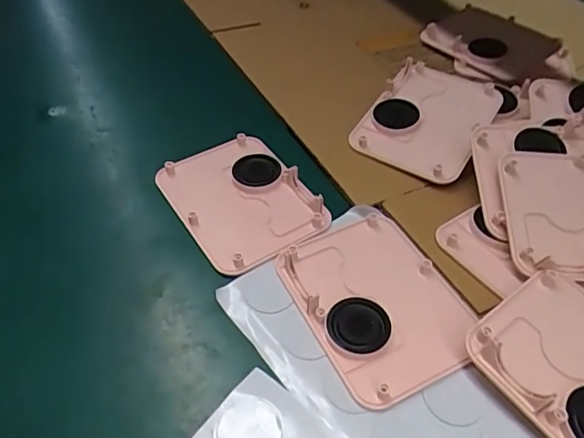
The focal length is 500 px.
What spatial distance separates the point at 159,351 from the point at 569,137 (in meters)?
0.34

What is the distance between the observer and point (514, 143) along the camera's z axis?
370 millimetres

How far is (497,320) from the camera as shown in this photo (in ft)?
0.98

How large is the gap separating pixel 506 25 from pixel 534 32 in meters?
0.03

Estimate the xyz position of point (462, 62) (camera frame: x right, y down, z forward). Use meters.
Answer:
(0.179, -0.166, 0.529)

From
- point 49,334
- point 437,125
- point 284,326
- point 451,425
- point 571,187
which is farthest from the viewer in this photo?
point 49,334

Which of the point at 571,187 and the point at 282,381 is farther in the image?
the point at 571,187

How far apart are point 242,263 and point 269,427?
11.1cm

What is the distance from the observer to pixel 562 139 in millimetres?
383

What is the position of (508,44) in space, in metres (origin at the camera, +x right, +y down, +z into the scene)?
(0.232, -0.186, 0.536)

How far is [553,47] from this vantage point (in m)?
0.53

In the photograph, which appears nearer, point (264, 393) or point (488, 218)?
point (264, 393)

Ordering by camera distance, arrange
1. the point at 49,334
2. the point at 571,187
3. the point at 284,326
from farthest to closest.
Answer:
the point at 49,334 > the point at 571,187 > the point at 284,326

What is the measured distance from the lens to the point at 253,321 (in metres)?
0.32

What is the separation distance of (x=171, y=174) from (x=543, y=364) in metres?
0.30

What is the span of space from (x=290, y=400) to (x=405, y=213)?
16.9 cm

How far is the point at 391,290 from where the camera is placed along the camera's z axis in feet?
1.08

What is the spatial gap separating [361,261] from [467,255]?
2.93 inches

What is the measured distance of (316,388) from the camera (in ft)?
0.96

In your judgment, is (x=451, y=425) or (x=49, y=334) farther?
(x=49, y=334)

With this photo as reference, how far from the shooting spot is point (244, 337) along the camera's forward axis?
1.029ft

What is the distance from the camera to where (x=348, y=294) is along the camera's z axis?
32.8 cm

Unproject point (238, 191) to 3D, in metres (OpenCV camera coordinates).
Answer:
(-0.042, -0.021, 0.393)
